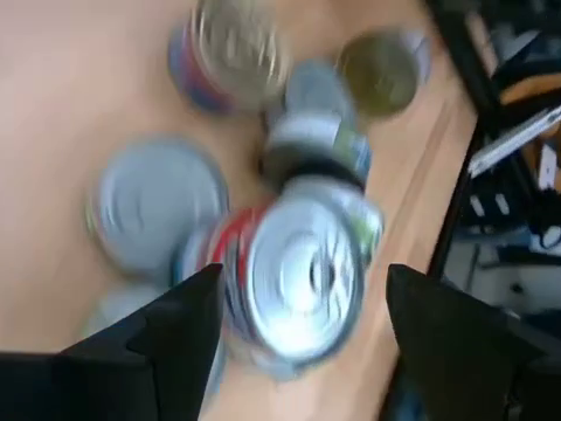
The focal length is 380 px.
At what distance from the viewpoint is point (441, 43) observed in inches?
23.01

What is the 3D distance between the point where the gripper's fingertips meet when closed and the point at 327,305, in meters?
0.10

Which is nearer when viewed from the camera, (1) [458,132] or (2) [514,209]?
(1) [458,132]

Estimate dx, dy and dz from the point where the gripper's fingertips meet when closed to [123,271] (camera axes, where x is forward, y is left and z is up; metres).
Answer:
(0.121, 0.102, -0.018)

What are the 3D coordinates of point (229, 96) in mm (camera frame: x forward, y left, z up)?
(258, 35, 78)

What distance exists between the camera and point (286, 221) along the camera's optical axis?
188mm

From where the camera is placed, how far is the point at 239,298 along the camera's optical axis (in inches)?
6.84

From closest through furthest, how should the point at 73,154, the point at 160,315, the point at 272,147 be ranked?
the point at 160,315, the point at 73,154, the point at 272,147

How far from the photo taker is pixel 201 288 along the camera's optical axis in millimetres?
84

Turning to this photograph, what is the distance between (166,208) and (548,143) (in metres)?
1.37

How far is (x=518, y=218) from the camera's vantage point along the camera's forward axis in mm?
757

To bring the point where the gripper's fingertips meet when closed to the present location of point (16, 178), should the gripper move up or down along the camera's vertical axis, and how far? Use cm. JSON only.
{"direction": "up", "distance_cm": 3.7}

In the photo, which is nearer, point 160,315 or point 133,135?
point 160,315

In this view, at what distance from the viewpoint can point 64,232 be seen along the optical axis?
21.1cm

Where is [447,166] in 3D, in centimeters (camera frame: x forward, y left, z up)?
(56.3, -24.2, 6.4)

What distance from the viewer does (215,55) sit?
248 millimetres

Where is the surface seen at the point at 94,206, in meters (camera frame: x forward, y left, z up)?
(0.201, 0.102, 0.002)

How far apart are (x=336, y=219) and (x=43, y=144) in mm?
170

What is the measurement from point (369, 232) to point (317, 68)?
0.15m

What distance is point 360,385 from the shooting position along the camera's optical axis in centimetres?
37.5

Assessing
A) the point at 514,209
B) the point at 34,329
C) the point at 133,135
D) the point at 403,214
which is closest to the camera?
the point at 34,329

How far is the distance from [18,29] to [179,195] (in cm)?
12.8

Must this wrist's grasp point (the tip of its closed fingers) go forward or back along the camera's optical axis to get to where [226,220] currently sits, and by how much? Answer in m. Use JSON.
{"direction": "forward", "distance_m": 0.095}

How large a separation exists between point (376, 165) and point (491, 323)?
37.5cm

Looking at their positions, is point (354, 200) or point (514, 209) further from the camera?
point (514, 209)

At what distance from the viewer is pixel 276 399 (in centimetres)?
30.3

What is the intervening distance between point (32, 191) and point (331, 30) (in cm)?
32.8
